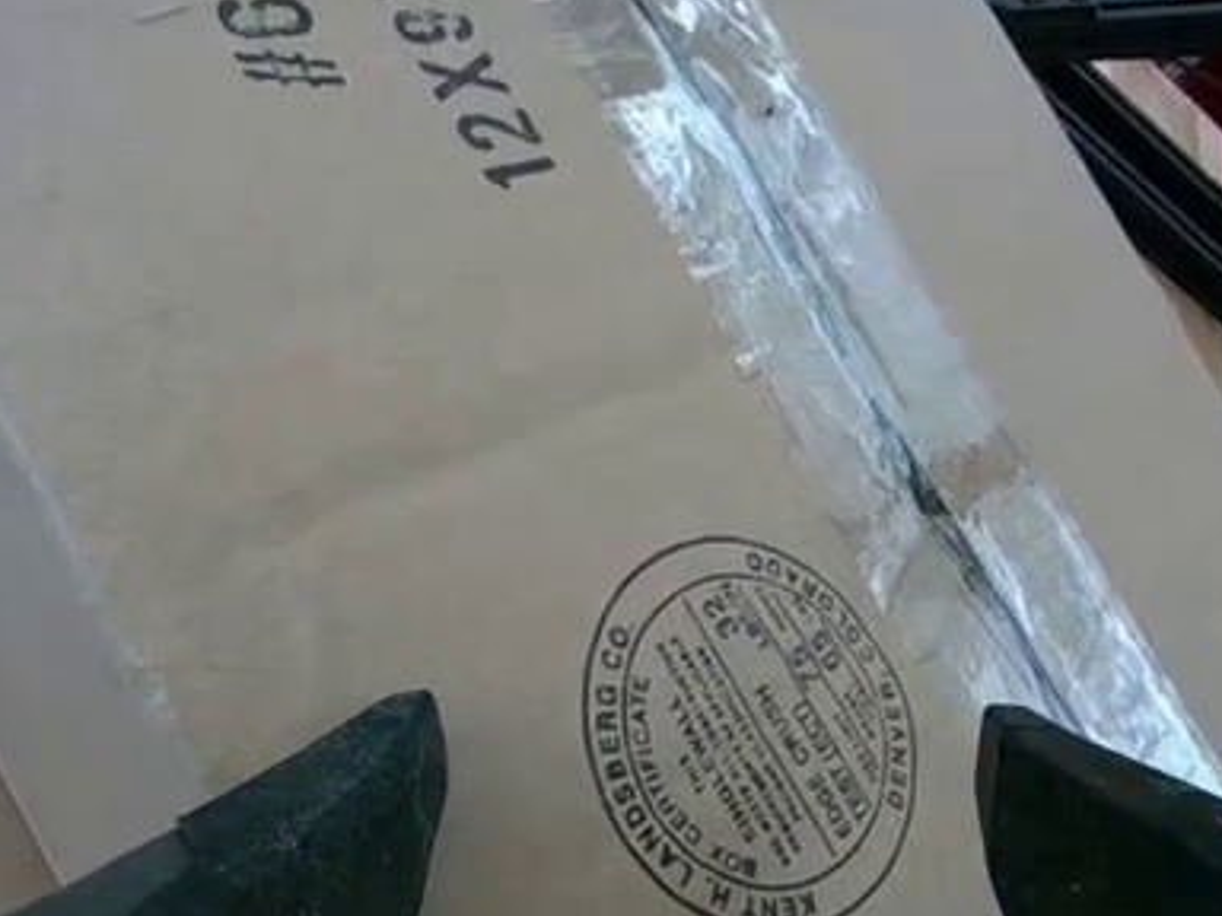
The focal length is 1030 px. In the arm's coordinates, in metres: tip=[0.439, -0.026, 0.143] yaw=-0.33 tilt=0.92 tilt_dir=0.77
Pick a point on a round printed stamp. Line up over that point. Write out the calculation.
Round printed stamp: pixel (746, 739)
Where the gripper would land: (613, 779)
Error right in the picture ≈ 0.020 m
Error up in the picture ≈ 0.008 m
Picture right, in the arm's axes = (cos(yaw), sin(yaw)) = (cos(-0.33), sin(-0.33)) = (0.946, -0.324)
Picture up, in the arm's axes = (-sin(yaw), cos(yaw)) = (0.324, 0.946)
Move = error right * picture right + error up * picture up = 0.020 * (0.946, -0.324) + 0.008 * (0.324, 0.946) = (0.022, 0.001) m
Goal = tip + move = (0.439, -0.026) + (0.022, 0.001) = (0.461, -0.025) m
Length of the move = sqrt(0.022^2 + 0.001^2) = 0.022 m
Lined up already (within 0.02 m)? 0.022 >= 0.02, so no
